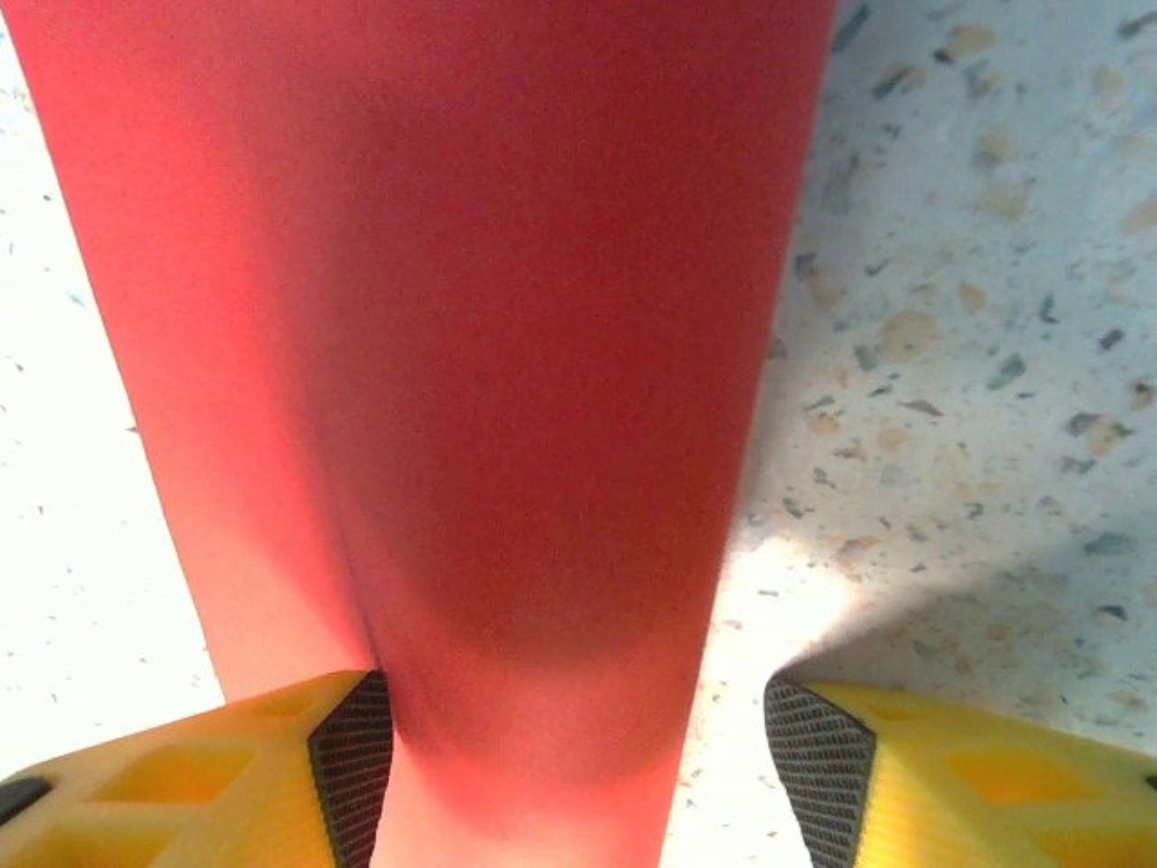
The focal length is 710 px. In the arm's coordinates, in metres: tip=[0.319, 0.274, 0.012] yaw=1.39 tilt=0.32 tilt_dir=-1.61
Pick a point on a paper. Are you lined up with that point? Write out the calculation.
Paper: at (452, 362)
Where the gripper would land: (592, 701)
Gap right in the picture ≈ -0.016 m
Gap up in the picture ≈ 0.047 m
Picture right, in the arm's axes = (cos(yaw), sin(yaw)) = (cos(1.39), sin(1.39)) = (0.180, 0.984)
Picture up, in the arm's axes = (-sin(yaw), cos(yaw)) = (-0.984, 0.180)
Move = gap right × picture right + gap up × picture up = -0.016 × (0.180, 0.984) + 0.047 × (-0.984, 0.180) = (-0.049, -0.007) m
Goal = tip + move = (0.319, 0.274) + (-0.049, -0.007) = (0.270, 0.267) m
Distance to move = √((-0.049)² + (-0.007)²) = 0.049 m
Lined up (within 0.02 m)? 0.049 ≥ 0.02, so no
